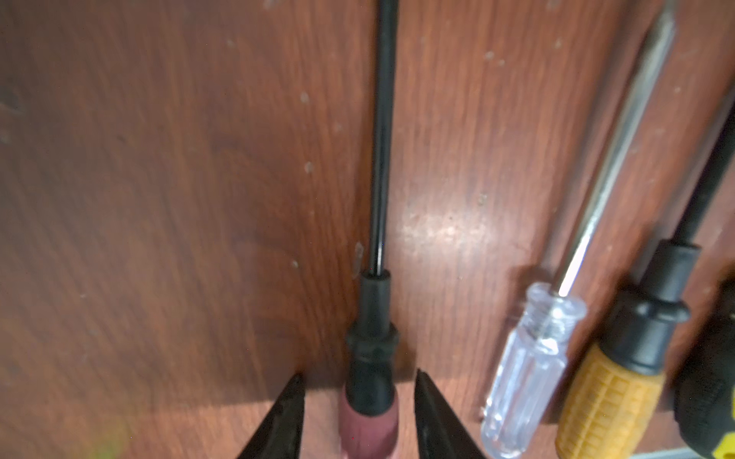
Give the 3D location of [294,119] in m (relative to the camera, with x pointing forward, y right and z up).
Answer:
(0.060, -0.016, 0.025)

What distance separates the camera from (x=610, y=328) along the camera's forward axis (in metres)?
0.09

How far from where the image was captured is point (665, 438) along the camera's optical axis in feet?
0.45

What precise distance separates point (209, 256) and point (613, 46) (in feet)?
0.37

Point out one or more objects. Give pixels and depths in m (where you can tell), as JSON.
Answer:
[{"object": "clear-handled screwdriver", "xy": [528, 369]}, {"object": "pink-handled screwdriver", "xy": [368, 421], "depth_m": 0.084}]

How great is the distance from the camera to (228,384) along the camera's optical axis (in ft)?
0.29

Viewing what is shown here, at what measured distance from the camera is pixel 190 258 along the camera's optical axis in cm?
7.1

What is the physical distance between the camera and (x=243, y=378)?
0.294 feet

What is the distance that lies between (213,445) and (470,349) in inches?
4.22

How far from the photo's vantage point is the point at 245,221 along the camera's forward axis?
6.8 centimetres

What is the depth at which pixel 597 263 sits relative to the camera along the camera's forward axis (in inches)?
3.37

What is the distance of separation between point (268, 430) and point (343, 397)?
0.094 ft

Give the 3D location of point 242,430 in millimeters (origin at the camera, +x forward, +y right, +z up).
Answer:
(100, -47, -72)

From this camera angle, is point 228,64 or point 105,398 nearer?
point 228,64

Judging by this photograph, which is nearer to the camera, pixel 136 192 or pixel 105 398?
pixel 136 192

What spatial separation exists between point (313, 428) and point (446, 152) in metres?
0.11

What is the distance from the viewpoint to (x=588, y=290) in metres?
0.09
